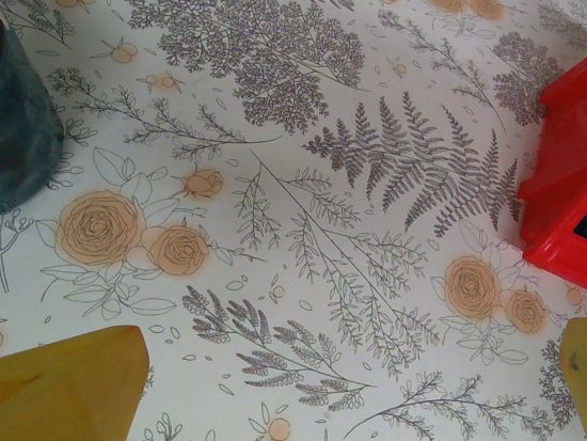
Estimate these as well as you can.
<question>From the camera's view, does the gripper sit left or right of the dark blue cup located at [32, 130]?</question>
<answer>right</answer>
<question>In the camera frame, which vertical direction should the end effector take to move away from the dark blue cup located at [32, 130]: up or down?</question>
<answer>down</answer>
